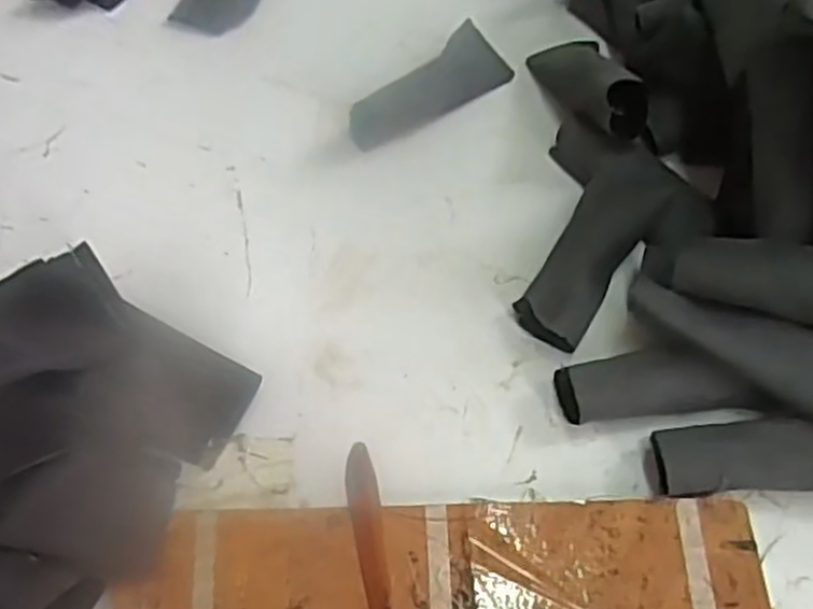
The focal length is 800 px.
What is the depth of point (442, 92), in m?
0.466
